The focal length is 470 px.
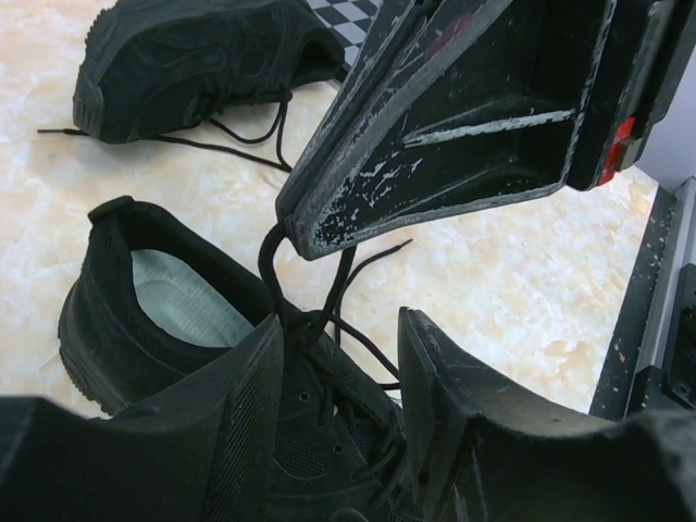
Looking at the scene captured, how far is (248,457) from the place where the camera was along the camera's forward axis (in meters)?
0.085

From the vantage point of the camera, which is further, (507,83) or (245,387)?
(507,83)

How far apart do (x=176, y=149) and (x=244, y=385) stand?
34.8cm

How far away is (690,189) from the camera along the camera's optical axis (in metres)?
0.649

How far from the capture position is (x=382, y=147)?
114 mm

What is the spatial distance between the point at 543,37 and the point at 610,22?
1.6 cm

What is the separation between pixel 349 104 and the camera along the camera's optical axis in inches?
4.56

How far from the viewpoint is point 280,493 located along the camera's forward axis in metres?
0.212

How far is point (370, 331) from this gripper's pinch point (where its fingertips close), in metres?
0.206

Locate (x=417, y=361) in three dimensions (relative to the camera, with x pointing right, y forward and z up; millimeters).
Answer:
(16, 108, -23)

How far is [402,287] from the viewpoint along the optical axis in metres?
0.386

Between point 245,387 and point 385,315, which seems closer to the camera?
point 245,387

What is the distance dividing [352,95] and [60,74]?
0.389 meters

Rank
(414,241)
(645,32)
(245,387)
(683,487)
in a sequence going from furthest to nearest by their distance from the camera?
(414,241) → (645,32) → (245,387) → (683,487)

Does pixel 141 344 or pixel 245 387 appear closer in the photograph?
pixel 245 387

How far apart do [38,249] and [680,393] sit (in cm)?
51.9

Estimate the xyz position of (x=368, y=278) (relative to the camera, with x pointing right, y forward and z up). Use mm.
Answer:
(16, 379, -14)

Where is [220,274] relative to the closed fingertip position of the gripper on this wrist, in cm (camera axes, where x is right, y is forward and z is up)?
(-6.6, 9.5, 1.2)

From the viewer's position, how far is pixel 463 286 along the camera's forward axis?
0.409 metres

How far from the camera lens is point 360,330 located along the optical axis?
13.76 inches

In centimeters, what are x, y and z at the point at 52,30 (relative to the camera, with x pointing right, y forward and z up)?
(-26.8, 42.0, 20.9)

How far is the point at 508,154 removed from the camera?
142mm

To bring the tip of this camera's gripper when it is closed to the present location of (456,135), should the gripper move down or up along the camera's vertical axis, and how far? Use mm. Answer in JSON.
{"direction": "up", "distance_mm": 52}

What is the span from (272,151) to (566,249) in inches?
12.29

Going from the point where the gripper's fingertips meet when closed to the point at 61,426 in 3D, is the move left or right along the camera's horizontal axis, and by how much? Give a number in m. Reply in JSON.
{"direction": "left", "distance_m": 0.021}

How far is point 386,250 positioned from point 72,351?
0.244 meters

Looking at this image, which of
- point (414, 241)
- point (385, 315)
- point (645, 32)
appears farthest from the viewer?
point (414, 241)
